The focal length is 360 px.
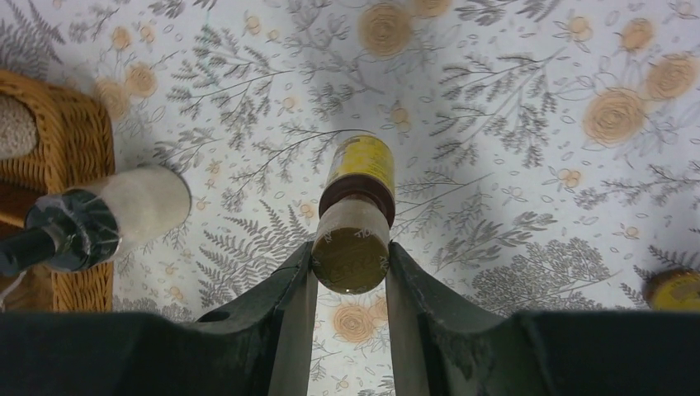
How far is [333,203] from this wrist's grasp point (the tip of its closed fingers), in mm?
23

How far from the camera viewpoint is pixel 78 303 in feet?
1.143

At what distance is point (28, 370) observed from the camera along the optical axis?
0.031 metres

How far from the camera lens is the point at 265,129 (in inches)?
12.30

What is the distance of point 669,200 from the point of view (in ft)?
0.883

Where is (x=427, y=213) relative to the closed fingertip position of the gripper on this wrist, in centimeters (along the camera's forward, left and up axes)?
(15.8, -6.4, 0.9)

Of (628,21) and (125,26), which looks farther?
(125,26)

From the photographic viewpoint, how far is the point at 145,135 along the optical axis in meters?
0.336

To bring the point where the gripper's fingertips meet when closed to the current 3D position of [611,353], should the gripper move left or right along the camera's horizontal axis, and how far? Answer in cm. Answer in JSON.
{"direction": "right", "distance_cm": 2.4}

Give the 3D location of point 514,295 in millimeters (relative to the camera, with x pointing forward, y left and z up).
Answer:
(313, -142, -83)

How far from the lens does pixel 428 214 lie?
308 mm

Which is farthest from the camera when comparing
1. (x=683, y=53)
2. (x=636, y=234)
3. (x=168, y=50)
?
(x=168, y=50)

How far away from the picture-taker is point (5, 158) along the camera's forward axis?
0.332 meters

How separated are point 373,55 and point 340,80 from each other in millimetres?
32

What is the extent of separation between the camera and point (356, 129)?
0.978ft

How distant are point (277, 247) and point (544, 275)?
0.240m

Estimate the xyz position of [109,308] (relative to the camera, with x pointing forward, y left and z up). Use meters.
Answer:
(0.401, 0.277, -0.121)

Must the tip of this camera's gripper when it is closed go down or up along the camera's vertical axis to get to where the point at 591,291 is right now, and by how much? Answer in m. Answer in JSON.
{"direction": "down", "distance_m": 0.058}

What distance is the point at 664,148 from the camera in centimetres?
26.0

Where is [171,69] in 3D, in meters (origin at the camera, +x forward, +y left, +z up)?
(0.313, 0.161, 0.117)

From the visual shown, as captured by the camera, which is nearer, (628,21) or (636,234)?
(628,21)

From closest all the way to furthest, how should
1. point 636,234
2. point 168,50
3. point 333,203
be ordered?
point 333,203 < point 636,234 < point 168,50

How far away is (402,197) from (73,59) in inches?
12.93

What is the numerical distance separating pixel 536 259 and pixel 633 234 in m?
0.074

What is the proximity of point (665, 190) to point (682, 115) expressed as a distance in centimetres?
5.5

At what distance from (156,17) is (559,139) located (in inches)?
13.60
